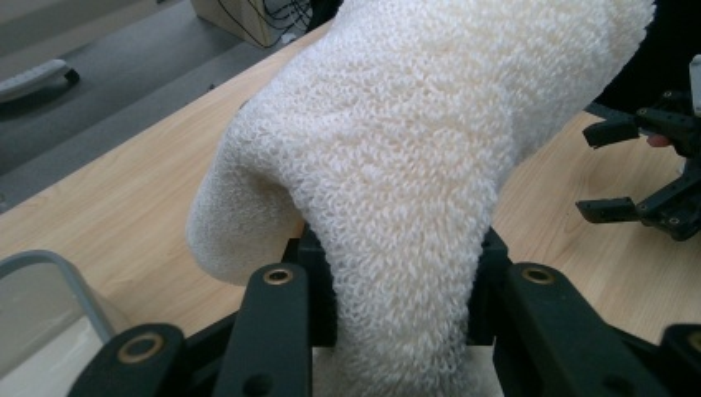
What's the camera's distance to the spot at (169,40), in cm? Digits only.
177.5
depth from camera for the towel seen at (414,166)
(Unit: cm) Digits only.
7.6
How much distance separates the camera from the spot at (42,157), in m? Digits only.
1.331
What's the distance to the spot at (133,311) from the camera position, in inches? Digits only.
12.5
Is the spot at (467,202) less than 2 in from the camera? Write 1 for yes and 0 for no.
0
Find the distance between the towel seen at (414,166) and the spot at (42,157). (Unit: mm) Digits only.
1721
